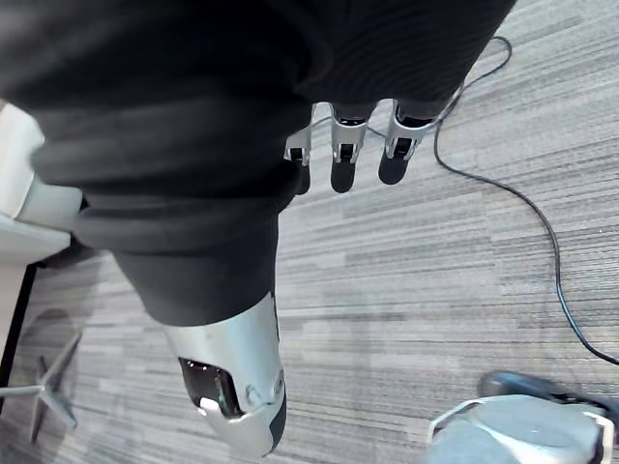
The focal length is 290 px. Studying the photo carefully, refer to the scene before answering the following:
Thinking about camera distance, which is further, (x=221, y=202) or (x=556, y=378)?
(x=556, y=378)

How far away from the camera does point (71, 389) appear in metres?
1.175

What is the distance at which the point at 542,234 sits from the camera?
50.0cm

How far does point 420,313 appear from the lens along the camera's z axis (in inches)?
22.24

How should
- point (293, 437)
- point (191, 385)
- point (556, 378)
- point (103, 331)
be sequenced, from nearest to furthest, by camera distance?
point (191, 385) < point (556, 378) < point (293, 437) < point (103, 331)

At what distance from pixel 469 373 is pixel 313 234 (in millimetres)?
431

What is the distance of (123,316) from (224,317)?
49.88 inches

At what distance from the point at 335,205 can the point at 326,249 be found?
0.115m

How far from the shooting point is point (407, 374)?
1.800ft

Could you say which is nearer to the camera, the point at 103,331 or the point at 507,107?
the point at 507,107

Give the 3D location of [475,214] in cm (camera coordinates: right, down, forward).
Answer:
(33.1, -5.3, 56.3)

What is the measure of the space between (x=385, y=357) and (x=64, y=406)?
1.320 meters

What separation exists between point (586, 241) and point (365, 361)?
0.430 metres

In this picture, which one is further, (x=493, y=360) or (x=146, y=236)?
(x=493, y=360)

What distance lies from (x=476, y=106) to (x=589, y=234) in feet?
1.073

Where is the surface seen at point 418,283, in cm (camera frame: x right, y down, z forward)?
(22.9, 8.4, 58.1)

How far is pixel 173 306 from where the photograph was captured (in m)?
0.061

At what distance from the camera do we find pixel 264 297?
6.9 centimetres

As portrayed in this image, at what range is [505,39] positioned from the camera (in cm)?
61.5

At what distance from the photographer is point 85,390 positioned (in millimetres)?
1115

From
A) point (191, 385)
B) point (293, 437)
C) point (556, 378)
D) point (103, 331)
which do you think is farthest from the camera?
point (103, 331)

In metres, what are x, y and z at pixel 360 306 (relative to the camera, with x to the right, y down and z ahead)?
(0.123, 0.141, 0.630)

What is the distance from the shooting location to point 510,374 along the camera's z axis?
469 mm
